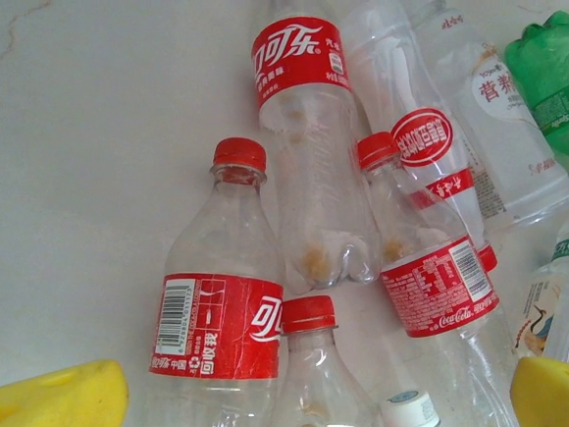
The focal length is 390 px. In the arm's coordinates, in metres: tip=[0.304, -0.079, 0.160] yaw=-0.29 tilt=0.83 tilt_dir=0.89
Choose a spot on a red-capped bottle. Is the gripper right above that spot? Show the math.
Red-capped bottle: pixel (316, 393)
Going straight down, the gripper lands at: (244, 368)
Offset right in the image ≈ 0.042 m
Offset up in the image ≈ -0.014 m
Image right, in the arm's axes = (cos(yaw), sin(yaw)) = (cos(-0.29), sin(-0.29)) = (0.958, -0.286)
Image up, in the arm's axes = (-sin(yaw), cos(yaw)) = (0.286, 0.958)
Move = offset right × image right + offset up × image up = 0.042 × (0.958, -0.286) + (-0.014) × (0.286, 0.958) = (0.036, -0.025) m
New position = tip + move = (0.304, -0.079) + (0.036, -0.025) = (0.340, -0.104) m
Length of the move = √(0.036² + (-0.025)²) = 0.044 m
Lined up (within 0.02 m)? 0.044 ≥ 0.02, so no
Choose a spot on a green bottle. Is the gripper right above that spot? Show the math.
Green bottle: pixel (566, 88)
Going straight down, the gripper lands at: (244, 368)
Offset right in the image ≈ 0.273 m
Offset up in the image ≈ 0.224 m
Image right, in the arm's axes = (cos(yaw), sin(yaw)) = (cos(-0.29), sin(-0.29)) = (0.958, -0.286)
Image up, in the arm's axes = (-sin(yaw), cos(yaw)) = (0.286, 0.958)
Move = offset right × image right + offset up × image up = 0.273 × (0.958, -0.286) + 0.224 × (0.286, 0.958) = (0.326, 0.137) m
New position = tip + move = (0.304, -0.079) + (0.326, 0.137) = (0.630, 0.058) m
Length of the move = √(0.326² + 0.137²) = 0.354 m
Lined up (within 0.02 m)? 0.354 ≥ 0.02, so no
